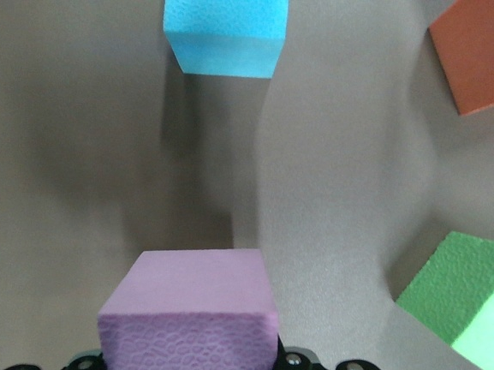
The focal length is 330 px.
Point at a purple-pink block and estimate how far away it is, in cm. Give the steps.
Position in the image: (188, 325)
Edge pixels: (98, 330), (277, 330)
Size in pixels = 277 - 98 = 179 px
Actual size ≈ 5.7 cm
Distance = focal length · actual size / size in pixels = 330 · 5.7 / 179 = 10.5 cm
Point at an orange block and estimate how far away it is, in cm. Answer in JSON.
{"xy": [462, 33], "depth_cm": 18.4}
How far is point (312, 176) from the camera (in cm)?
21.6
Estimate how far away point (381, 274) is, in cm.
21.8
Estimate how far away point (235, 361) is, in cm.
10.5
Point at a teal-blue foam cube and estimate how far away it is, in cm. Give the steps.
Position in the image: (218, 38)
Edge pixels: (168, 38), (284, 38)
Size in pixels = 284 - 168 = 116 px
Actual size ≈ 5.8 cm
Distance = focal length · actual size / size in pixels = 330 · 5.8 / 116 = 16.5 cm
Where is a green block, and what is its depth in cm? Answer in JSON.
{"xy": [449, 295], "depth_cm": 18.2}
